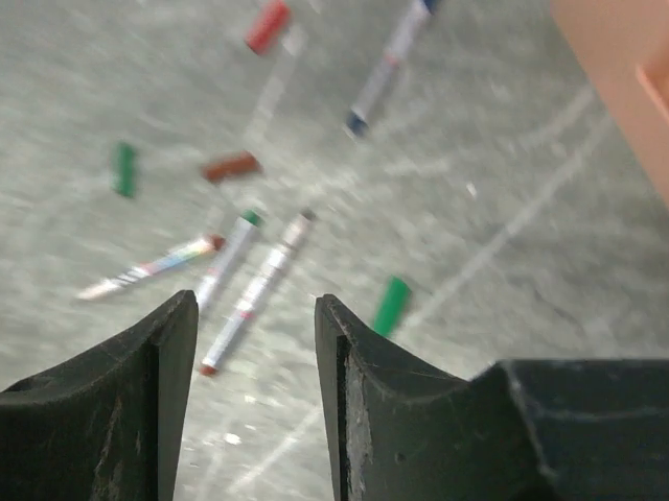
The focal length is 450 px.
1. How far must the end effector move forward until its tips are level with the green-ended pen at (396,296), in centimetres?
Approx. 7.8 cm.
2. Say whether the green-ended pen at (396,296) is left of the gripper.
No.
